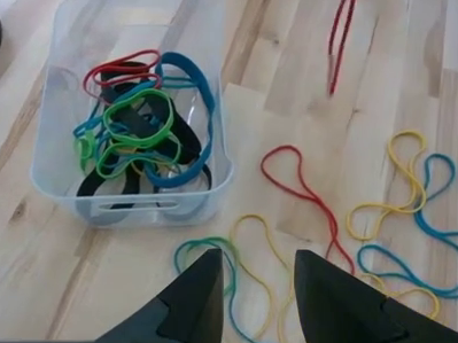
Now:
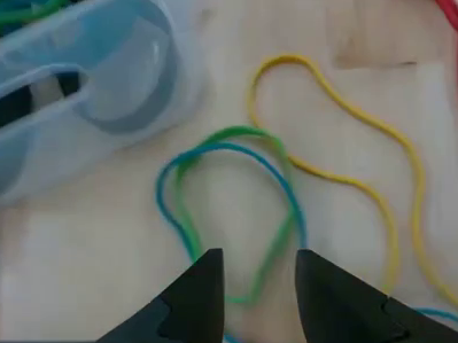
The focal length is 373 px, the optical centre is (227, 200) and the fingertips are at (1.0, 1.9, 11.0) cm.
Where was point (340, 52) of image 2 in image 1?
[281, 223]
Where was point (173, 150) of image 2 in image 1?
[190, 237]
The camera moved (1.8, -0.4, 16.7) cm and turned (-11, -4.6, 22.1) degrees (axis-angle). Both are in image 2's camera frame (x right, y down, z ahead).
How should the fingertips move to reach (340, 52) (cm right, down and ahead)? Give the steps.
In image 1: (281, 223)
Lens distortion: small
With the camera's turn undone = (281, 223) rotated by (11, 4.6, -22.1) degrees = (303, 124)
Disparity in y = 124 - 52 = 72 px
Pixels from centre = 124 - 200 = -76 px
Depth = (focal length * move down - pixels from centre * move ahead) / disparity = (373 * (-0.4) - (-76) * 16.7) / 72 = (-149.2 - (-1269.2)) / 72 = 1120 / 72 = 15.6 cm
Right of the camera = (x - centre x) * depth / focal length = (340 - 227) * 15.6 / 373 = 4.7 cm
Down from the camera = (y - centre y) * depth / focal length = (52 - 200) * 15.6 / 373 = -6.2 cm
From the fingertips = (right, down, depth) - fingertips = (4.7, -6.2, 15.6) - (1.0, 1.9, 11.0) = (3.7, -8.1, 4.6) cm
If I closed now, would that point be between the fingertips? no
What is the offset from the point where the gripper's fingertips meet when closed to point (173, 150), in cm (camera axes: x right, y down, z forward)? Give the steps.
In image 1: (190, 237)
Lens distortion: small
With the camera's turn undone = (190, 237) rotated by (11, 4.6, -22.1) degrees = (222, 172)
Disparity in x = 222 - 173 = 49 px
Pixels from centre = 222 - 227 = -5 px
Depth = (focal length * move right - pixels from centre * move ahead) / disparity = (373 * 1.8 - (-5) * 16.7) / 49 = (671.4 - (-83.5)) / 49 = 754.9 / 49 = 15.4 cm
Right of the camera = (x - centre x) * depth / focal length = (173 - 227) * 15.4 / 373 = -2.2 cm
Down from the camera = (y - centre y) * depth / focal length = (150 - 200) * 15.4 / 373 = -2.1 cm
From the fingertips = (right, down, depth) - fingertips = (-2.2, -2.1, 15.4) - (1.0, 1.9, 11.0) = (-3.2, -4.0, 4.4) cm
If I closed now, would that point be between the fingertips? no
